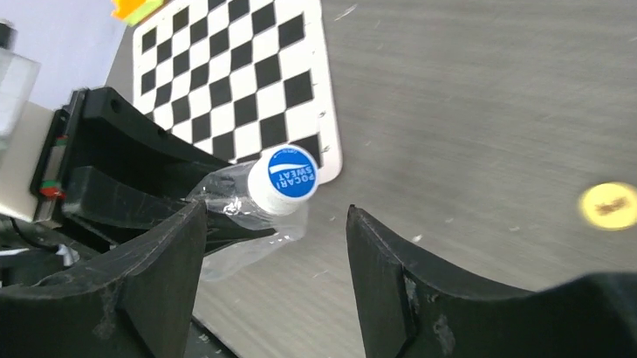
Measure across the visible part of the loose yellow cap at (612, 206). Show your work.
True span: about 3.1 cm
Edges: (612, 182), (612, 230)
Span in pixels = 230 - 182 = 48 px
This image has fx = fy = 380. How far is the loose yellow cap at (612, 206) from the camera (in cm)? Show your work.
Depth = focal length * true span / span in pixels = 380 * 3.1 / 48 = 24.5 cm
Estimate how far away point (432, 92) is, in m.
0.327
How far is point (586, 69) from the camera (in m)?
0.267
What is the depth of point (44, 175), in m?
0.177
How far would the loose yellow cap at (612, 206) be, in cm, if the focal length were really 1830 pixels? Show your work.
Depth = focal length * true span / span in pixels = 1830 * 3.1 / 48 = 118.2 cm
